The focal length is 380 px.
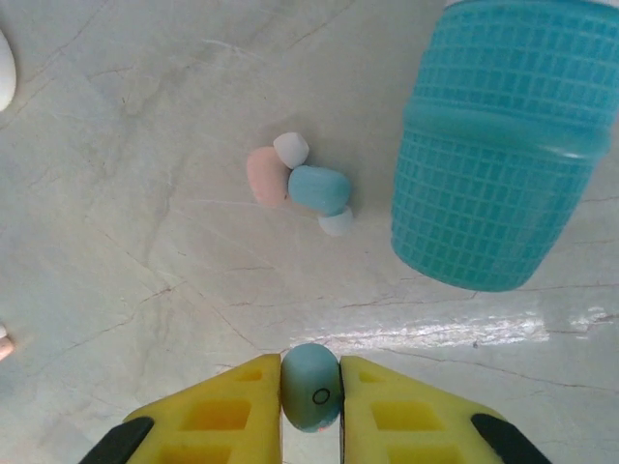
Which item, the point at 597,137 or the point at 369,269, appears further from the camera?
the point at 369,269

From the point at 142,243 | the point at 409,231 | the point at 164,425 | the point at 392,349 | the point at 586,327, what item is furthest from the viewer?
the point at 142,243

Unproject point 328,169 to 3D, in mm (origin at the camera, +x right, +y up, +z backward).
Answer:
(8, 23, -136)

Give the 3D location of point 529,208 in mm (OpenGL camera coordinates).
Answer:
(47, 5, -79)

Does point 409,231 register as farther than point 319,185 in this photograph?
No

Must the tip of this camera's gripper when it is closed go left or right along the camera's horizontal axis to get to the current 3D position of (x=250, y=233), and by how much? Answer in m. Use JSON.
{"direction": "left", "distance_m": 0.024}

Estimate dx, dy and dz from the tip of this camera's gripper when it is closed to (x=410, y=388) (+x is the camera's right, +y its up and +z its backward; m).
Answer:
(0.019, 0.005, 0.020)

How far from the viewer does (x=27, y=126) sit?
0.617 feet

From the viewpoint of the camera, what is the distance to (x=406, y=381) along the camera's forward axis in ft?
0.248

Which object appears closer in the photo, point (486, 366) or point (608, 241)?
point (608, 241)

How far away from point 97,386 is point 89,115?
0.556ft

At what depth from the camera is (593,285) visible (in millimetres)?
115

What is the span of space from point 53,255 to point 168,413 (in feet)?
0.629

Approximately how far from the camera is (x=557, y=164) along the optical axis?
0.246 ft

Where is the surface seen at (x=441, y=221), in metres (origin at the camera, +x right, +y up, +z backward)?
(0.032, 0.003, -0.090)

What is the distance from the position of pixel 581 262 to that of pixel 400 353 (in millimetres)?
69

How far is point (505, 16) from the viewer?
0.072 metres

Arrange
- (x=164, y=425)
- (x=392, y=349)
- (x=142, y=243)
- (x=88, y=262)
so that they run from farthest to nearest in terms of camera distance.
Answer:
1. (x=88, y=262)
2. (x=142, y=243)
3. (x=392, y=349)
4. (x=164, y=425)

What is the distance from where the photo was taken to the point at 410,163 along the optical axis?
94 mm

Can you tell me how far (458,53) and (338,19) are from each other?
0.054 metres

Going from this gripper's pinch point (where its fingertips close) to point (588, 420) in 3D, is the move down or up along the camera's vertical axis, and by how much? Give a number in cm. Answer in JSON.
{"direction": "down", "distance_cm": 2.9}

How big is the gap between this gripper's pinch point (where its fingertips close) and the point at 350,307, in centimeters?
6.0

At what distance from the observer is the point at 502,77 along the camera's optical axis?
0.074 m

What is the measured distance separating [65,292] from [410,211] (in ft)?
0.696

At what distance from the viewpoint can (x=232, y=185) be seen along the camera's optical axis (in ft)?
0.503

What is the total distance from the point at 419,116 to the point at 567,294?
0.259 ft

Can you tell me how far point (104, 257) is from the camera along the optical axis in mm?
197
